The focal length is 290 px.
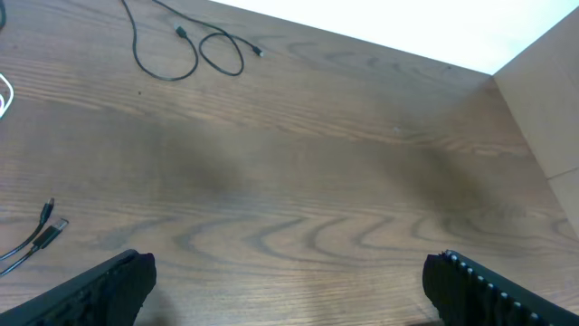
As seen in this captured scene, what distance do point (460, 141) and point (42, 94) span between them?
922mm

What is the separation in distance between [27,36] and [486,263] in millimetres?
979

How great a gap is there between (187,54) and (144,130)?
0.653 feet

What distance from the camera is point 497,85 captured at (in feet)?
3.359

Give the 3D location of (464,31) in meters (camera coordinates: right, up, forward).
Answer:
(0.510, 0.390, 0.860)

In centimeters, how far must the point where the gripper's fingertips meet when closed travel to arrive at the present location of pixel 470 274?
5.2

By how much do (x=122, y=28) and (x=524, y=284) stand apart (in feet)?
3.288

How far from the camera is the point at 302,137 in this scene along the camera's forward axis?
23.89 inches

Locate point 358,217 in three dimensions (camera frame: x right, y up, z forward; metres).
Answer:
(0.129, -0.105, 0.568)

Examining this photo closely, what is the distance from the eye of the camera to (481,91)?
0.968m

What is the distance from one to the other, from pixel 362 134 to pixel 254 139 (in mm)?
259

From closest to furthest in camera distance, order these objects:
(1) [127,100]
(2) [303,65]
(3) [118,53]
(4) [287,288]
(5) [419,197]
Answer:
(4) [287,288] → (1) [127,100] → (3) [118,53] → (5) [419,197] → (2) [303,65]

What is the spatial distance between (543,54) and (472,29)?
0.845ft

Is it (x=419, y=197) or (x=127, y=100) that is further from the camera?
(x=419, y=197)

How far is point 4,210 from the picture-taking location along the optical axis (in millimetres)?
375

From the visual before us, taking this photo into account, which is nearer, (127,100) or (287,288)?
(287,288)

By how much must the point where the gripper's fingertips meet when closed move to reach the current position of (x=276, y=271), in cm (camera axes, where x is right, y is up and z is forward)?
(-2.3, -13.8, 37.2)

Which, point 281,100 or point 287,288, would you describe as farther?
point 281,100

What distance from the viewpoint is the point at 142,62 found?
549mm

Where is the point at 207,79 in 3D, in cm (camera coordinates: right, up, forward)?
(-16.8, 16.8, 58.6)

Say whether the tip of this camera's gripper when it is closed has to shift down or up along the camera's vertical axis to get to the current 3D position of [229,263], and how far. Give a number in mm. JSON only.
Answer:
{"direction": "down", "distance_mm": 119}

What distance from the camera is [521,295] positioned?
0.211ft

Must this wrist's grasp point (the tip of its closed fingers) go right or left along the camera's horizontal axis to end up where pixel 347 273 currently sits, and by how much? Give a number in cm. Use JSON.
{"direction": "right", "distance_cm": 9.8}

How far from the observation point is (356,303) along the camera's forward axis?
0.490m

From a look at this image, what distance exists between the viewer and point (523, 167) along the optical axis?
0.854 m

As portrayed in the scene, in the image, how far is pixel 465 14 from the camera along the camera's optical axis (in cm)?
81.3

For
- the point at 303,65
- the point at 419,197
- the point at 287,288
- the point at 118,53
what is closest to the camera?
the point at 287,288
